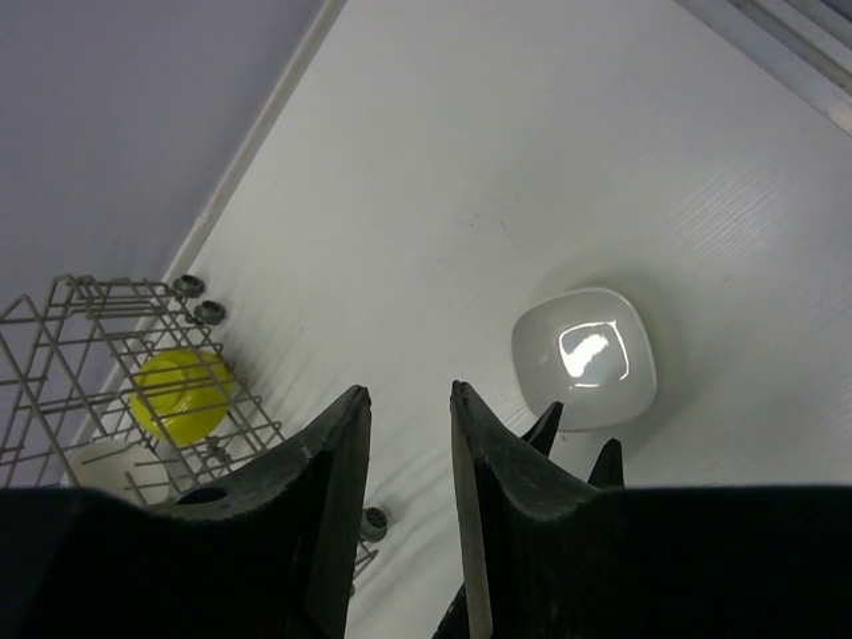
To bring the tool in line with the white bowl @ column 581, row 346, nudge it right.
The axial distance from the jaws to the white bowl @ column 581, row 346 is 17.7 centimetres.
